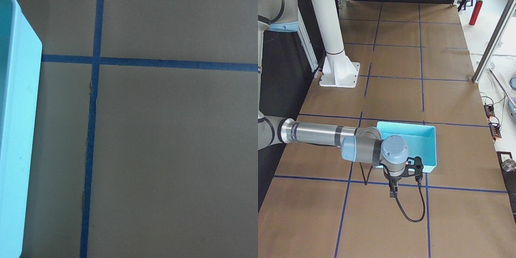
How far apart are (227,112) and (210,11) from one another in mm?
140

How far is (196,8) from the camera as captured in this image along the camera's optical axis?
0.345 metres

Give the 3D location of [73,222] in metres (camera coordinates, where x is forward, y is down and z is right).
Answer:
(0.340, 0.130, -0.077)

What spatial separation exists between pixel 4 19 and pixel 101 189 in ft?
0.810

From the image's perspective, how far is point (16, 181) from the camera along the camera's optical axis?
0.297 meters

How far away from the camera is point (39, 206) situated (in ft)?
1.116

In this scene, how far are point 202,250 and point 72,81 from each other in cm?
29.2

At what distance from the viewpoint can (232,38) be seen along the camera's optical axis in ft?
1.133

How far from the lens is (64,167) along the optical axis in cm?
34.1

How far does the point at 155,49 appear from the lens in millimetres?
344

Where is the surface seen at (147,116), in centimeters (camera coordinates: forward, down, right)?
(34.3, -1.7, 2.5)

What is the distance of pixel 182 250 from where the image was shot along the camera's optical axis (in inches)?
13.43

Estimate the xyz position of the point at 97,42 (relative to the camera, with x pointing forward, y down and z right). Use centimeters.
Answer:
(34.3, -12.0, -4.3)

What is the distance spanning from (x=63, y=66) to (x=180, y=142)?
0.635 ft

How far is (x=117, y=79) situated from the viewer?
0.343m

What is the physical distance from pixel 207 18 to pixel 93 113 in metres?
0.203

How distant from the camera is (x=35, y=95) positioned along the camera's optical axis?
33.0cm
